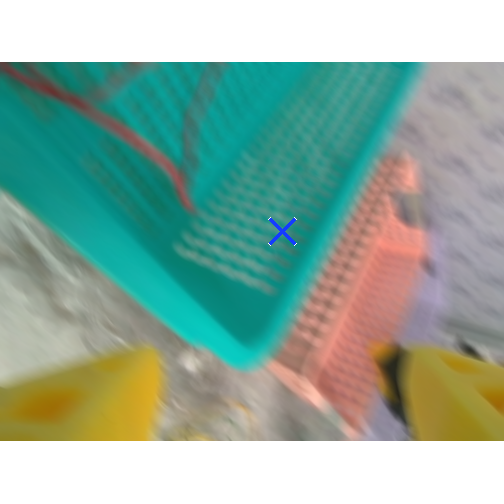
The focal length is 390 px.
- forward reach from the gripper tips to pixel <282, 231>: 173 millimetres
